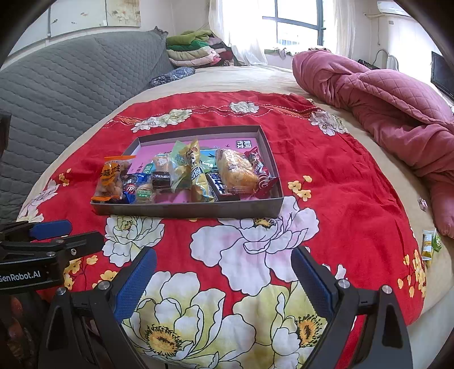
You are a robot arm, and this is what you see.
Does the yellow bread roll have a width larger than 3.7 centimeters? Return a boolean.
Answer: true
What's the camera depth reading for the orange peanut bag? (in centimeters) Round it.
Answer: ~23 centimeters
What's the straight distance from the orange peanut bag located at column 111, row 177 over to the shallow grey tray located at column 187, row 211? (in centimeters) Round it.
Answer: ~14 centimeters
